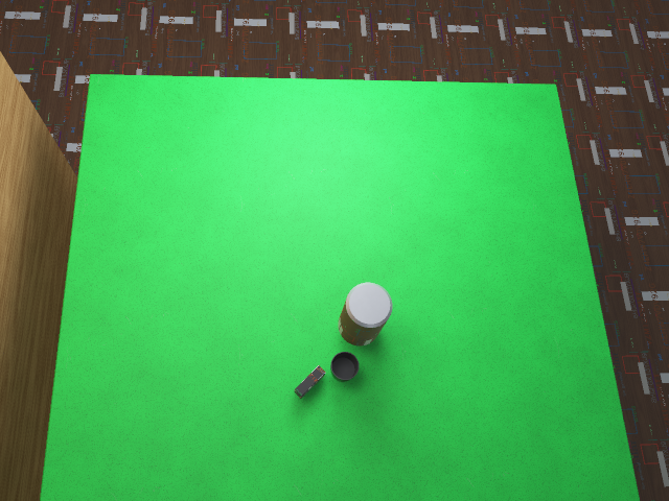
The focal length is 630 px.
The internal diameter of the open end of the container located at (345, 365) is 4 centimetres.
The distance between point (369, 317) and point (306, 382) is 14 centimetres.
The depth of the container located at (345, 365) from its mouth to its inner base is 3 centimetres.
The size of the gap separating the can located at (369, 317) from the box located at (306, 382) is 6 centimetres.
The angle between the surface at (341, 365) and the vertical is 89 degrees.
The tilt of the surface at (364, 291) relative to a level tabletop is 1 degree.
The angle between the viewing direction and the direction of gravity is 22 degrees.
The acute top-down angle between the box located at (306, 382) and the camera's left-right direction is 46 degrees.
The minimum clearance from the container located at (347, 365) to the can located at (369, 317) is 2 centimetres.
